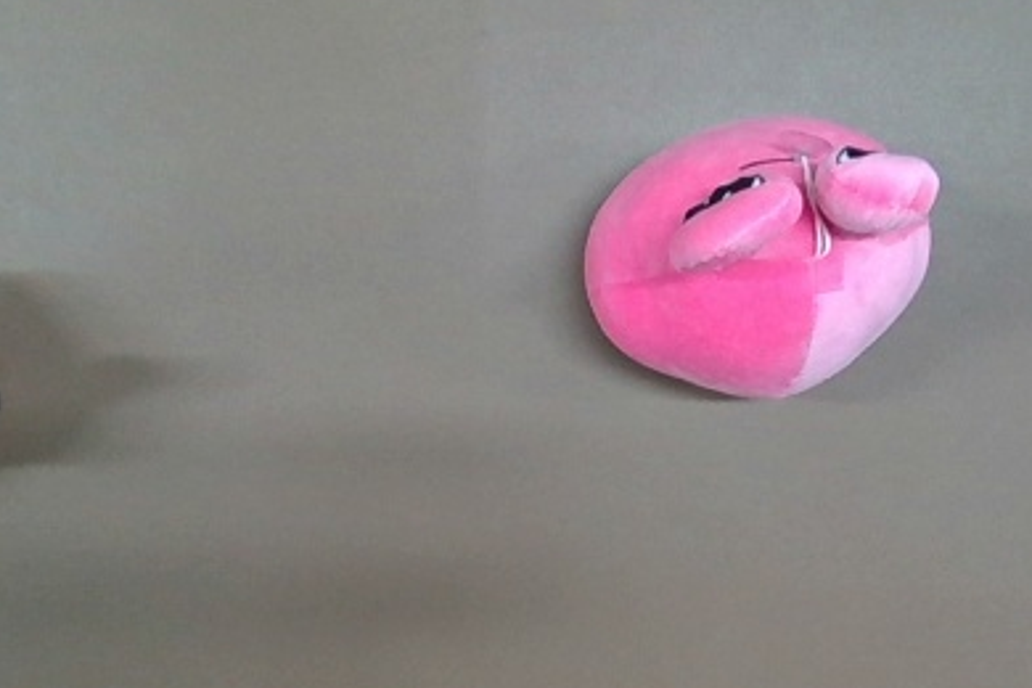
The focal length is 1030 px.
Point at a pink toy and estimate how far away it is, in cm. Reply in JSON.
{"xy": [763, 247], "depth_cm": 47.8}
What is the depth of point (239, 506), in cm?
67.0
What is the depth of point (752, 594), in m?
0.680
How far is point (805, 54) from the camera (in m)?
0.610
